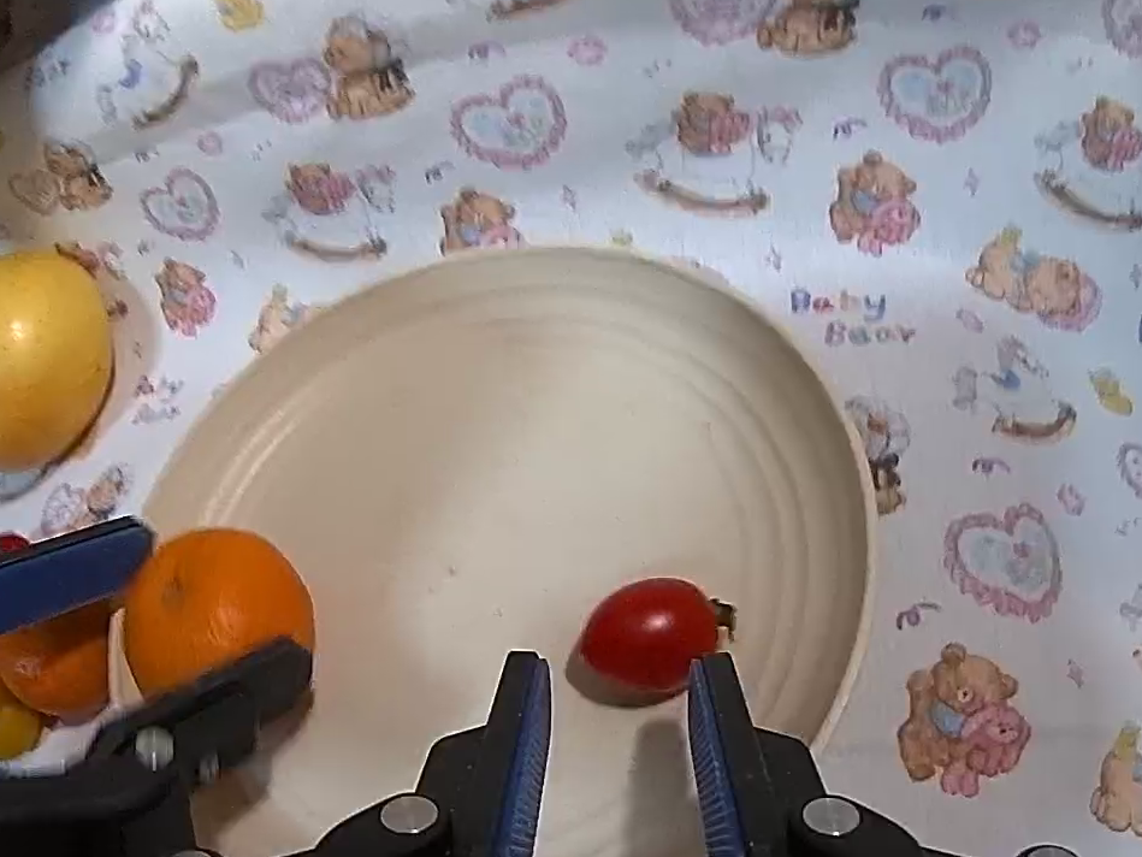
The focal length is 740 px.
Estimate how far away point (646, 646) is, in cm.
14.4
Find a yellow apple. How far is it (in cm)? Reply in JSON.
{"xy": [19, 353], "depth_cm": 20.7}
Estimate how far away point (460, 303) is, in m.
0.219
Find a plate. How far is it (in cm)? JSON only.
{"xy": [487, 439], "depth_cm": 20.2}
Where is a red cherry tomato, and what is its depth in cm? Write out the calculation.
Location: (649, 630)
Edge pixels: (621, 688), (685, 582)
Size in pixels = √((685 − 621)² + (688 − 582)²) = 124 px
True size ≈ 2.6 cm
Depth = focal length × true size / size in pixels = 740 × 2.6 / 124 = 15.5 cm
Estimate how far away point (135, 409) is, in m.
0.262
